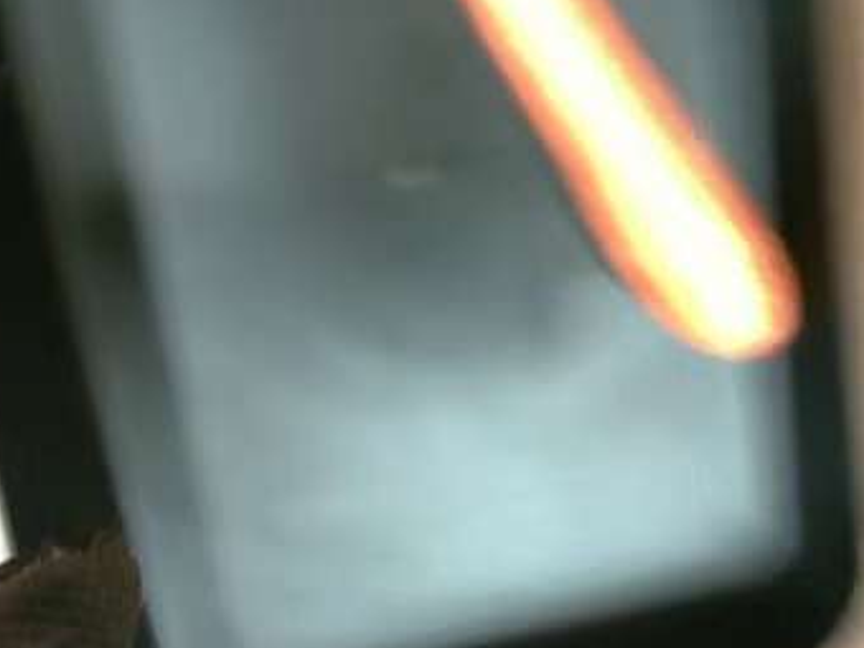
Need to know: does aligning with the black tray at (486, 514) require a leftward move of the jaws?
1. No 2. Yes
2
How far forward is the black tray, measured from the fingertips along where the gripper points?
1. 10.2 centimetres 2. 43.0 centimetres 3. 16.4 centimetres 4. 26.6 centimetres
1
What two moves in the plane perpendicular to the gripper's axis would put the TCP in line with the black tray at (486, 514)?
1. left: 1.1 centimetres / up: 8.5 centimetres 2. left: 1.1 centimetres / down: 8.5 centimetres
2
